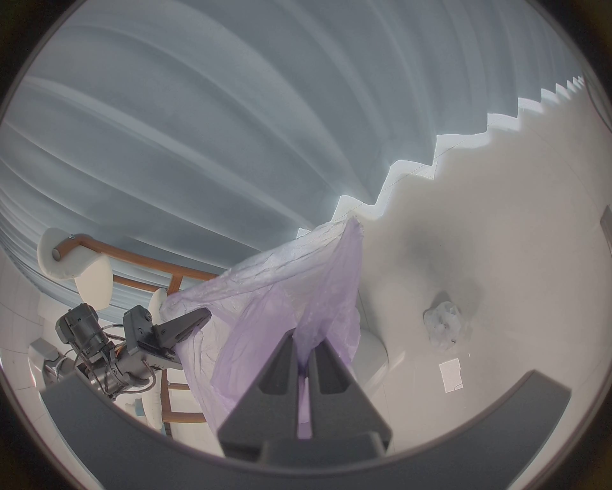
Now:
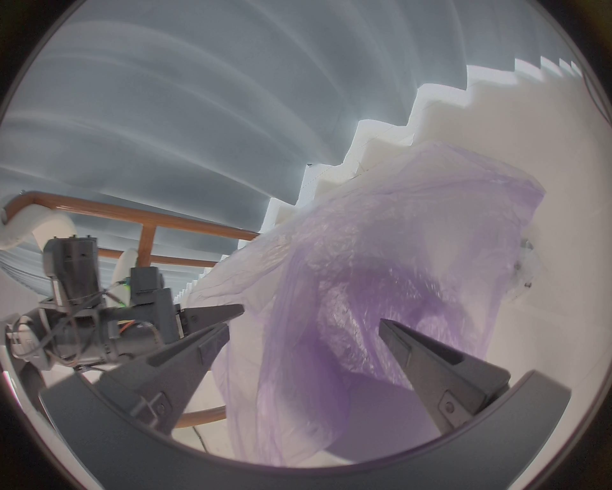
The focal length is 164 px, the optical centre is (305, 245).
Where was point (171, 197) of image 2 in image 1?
[191, 249]
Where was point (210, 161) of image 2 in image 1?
[224, 231]
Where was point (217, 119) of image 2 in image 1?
[229, 202]
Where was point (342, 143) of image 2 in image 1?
[325, 216]
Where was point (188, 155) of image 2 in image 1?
[208, 226]
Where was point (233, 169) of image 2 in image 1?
[241, 236]
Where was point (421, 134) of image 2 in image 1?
[387, 209]
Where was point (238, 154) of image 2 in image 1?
[245, 226]
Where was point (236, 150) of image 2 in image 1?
[243, 223]
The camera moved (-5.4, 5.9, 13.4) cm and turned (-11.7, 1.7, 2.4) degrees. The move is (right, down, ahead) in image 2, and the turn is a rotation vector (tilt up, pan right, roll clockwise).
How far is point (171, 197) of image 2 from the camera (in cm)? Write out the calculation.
Match in image 1: (191, 249)
Lens distortion: too large to triangulate
Estimated depth ≈ 36.9 cm
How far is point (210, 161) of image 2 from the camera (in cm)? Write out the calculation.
Match in image 1: (224, 231)
Lens distortion: too large to triangulate
Estimated depth ≈ 31.0 cm
